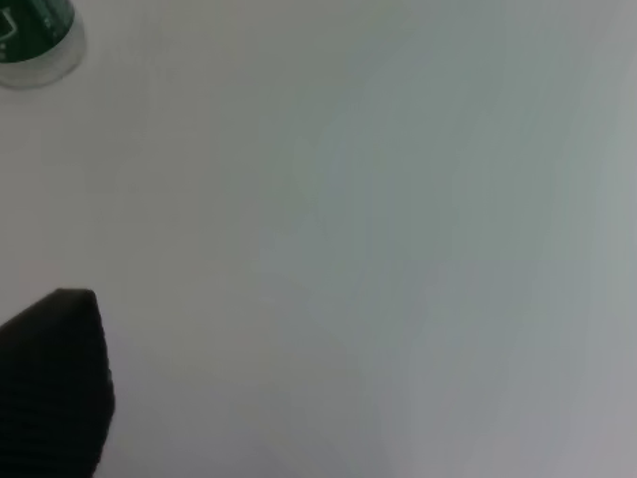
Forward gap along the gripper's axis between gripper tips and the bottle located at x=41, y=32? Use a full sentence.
To be level with the bottle located at x=41, y=32, the gripper must still advance 25.9 cm.
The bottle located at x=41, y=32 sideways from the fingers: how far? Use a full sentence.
Measured left/right from the fingertips, the bottle located at x=41, y=32 sits 17.5 cm left.
